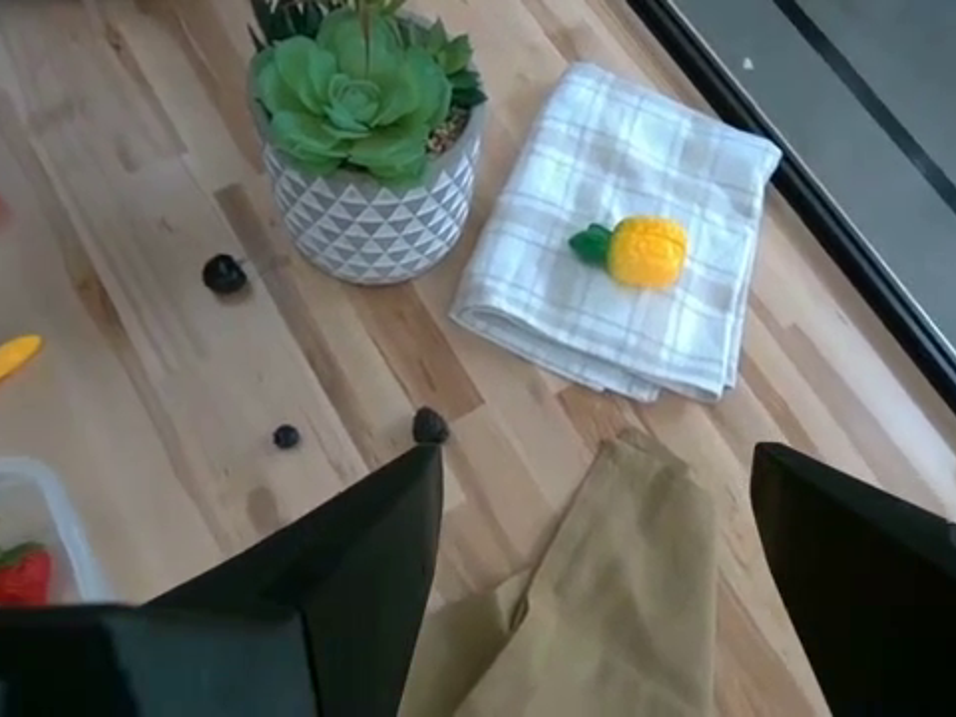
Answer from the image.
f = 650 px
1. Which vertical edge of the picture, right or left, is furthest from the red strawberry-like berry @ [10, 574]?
right
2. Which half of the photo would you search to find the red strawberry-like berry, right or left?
left
